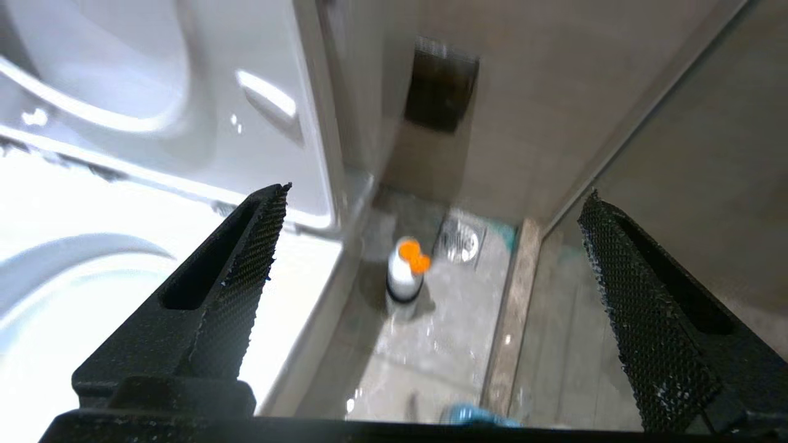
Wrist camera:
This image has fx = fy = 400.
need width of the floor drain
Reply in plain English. The true width of the floor drain is 9.4 centimeters.
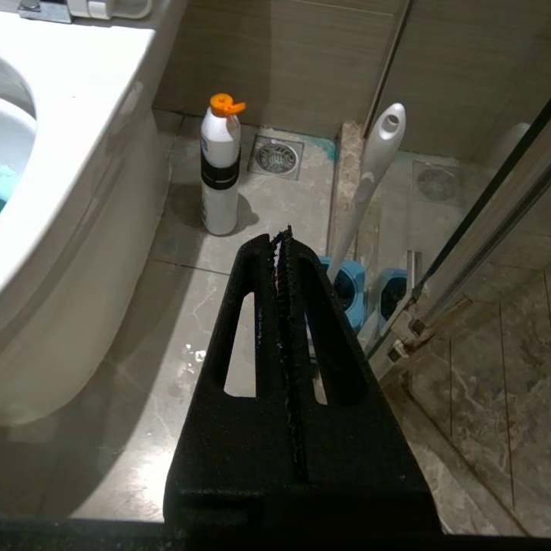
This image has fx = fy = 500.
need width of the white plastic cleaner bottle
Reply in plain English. The true width of the white plastic cleaner bottle is 5.7 centimeters.
